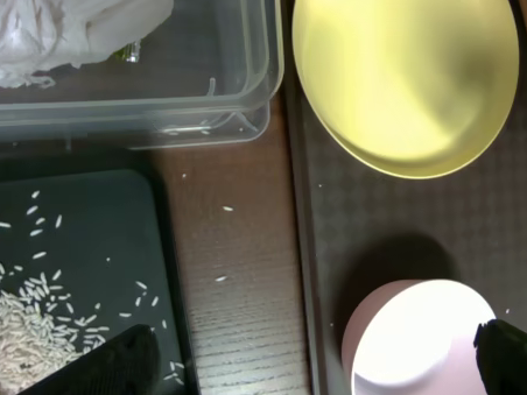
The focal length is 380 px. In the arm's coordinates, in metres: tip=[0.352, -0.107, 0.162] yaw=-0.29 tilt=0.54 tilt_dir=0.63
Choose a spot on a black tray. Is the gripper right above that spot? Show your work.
Black tray: pixel (110, 245)
Going straight down, the gripper lands at: (227, 251)
Offset right in the image ≈ -0.070 m
Offset up in the image ≈ 0.006 m
Image right, in the arm's axes = (cos(yaw), sin(yaw)) = (cos(-0.29), sin(-0.29)) = (0.958, -0.286)
Image up, in the arm's axes = (-sin(yaw), cos(yaw)) = (0.286, 0.958)
Move = offset right * image right + offset up * image up = -0.070 * (0.958, -0.286) + 0.006 * (0.286, 0.958) = (-0.065, 0.026) m
Target = tip + move = (0.352, -0.107) + (-0.065, 0.026) = (0.287, -0.081) m
Distance to move = sqrt((-0.065)^2 + 0.026^2) = 0.070 m
Lined up (within 0.02 m)? 0.070 >= 0.02, so no
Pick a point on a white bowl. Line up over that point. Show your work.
White bowl: pixel (410, 330)
Going straight down, the gripper lands at: (227, 251)
Offset right in the image ≈ 0.134 m
Offset up in the image ≈ -0.063 m
Image right, in the arm's axes = (cos(yaw), sin(yaw)) = (cos(-0.29), sin(-0.29)) = (0.958, -0.286)
Image up, in the arm's axes = (-sin(yaw), cos(yaw)) = (0.286, 0.958)
Move = offset right * image right + offset up * image up = 0.134 * (0.958, -0.286) + (-0.063) * (0.286, 0.958) = (0.110, -0.099) m
Target = tip + move = (0.352, -0.107) + (0.110, -0.099) = (0.462, -0.206) m
Distance to move = sqrt(0.110^2 + (-0.099)^2) = 0.148 m
Lined up before the move (within 0.02 m)? 0.148 >= 0.02, so no
